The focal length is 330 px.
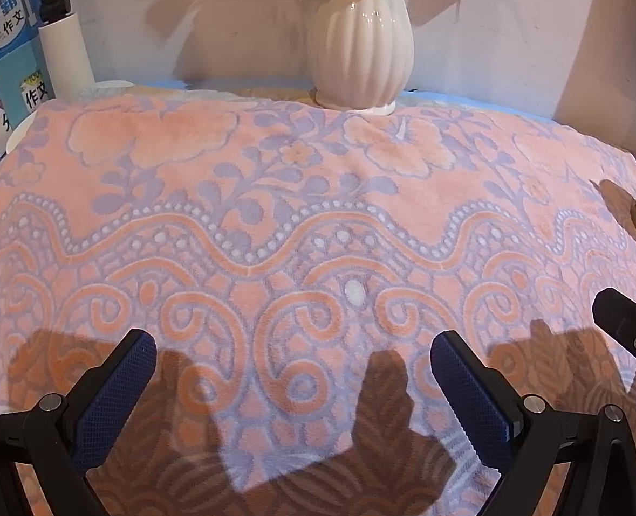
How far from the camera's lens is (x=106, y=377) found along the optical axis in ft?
0.240

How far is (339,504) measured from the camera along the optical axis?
0.311 ft

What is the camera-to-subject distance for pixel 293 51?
0.995ft

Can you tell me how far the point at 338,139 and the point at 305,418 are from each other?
18.7cm

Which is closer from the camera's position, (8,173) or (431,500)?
(431,500)

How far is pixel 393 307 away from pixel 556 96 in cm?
42.0

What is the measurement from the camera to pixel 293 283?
153 millimetres

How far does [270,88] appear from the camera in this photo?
29.8 cm

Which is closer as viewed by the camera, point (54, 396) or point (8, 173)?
point (54, 396)

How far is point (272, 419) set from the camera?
0.114 metres

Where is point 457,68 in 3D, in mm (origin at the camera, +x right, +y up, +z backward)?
(168, 216, -316)

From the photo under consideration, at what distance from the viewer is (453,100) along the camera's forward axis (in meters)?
0.324

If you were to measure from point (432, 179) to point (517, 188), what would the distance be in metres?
0.077

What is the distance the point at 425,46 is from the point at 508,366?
0.328m

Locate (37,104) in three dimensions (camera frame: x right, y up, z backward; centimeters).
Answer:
(-33.2, 17.9, -25.6)

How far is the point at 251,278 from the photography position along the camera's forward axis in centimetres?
15.2

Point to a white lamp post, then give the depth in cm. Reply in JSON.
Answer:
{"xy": [62, 33], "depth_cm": 19.2}

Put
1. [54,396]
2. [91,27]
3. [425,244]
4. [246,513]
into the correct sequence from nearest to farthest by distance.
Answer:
[54,396] → [246,513] → [425,244] → [91,27]
